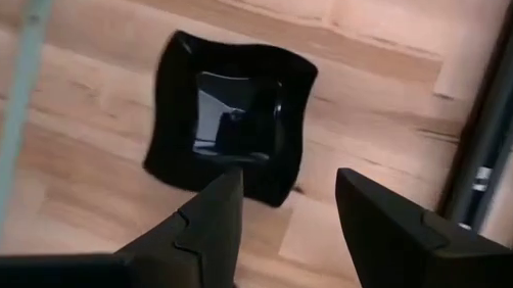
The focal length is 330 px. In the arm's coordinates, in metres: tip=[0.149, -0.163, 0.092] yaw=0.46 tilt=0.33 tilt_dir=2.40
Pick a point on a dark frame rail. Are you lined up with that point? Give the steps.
Dark frame rail: pixel (502, 104)
Going straight down, the gripper lands at: (299, 144)
Error right in the image ~ 0.118 m
Error up in the image ~ 0.026 m
Image right, in the arm's axes = (cos(yaw), sin(yaw)) = (cos(0.46), sin(0.46)) = (0.896, 0.444)
Image up, in the arm's axes = (-sin(yaw), cos(yaw)) = (-0.444, 0.896)
Move = error right * image right + error up * image up = 0.118 * (0.896, 0.444) + 0.026 * (-0.444, 0.896) = (0.094, 0.076) m
New position = tip + move = (0.149, -0.163) + (0.094, 0.076) = (0.243, -0.087) m
Length of the move = sqrt(0.094**2 + 0.076**2) = 0.121 m
Lined up (within 0.02 m)? 0.121 >= 0.02, so no
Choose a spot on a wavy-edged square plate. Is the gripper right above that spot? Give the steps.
Wavy-edged square plate: pixel (231, 121)
Going straight down, the gripper lands at: (299, 144)
Error right in the image ~ -0.045 m
Error up in the image ~ 0.015 m
Image right, in the arm's axes = (cos(yaw), sin(yaw)) = (cos(0.46), sin(0.46)) = (0.896, 0.444)
Image up, in the arm's axes = (-sin(yaw), cos(yaw)) = (-0.444, 0.896)
Move = error right * image right + error up * image up = -0.045 * (0.896, 0.444) + 0.015 * (-0.444, 0.896) = (-0.047, -0.007) m
New position = tip + move = (0.149, -0.163) + (-0.047, -0.007) = (0.102, -0.170) m
Length of the move = sqrt((-0.047)**2 + (-0.007)**2) = 0.048 m
Lined up (within 0.02 m)? 0.048 >= 0.02, so no
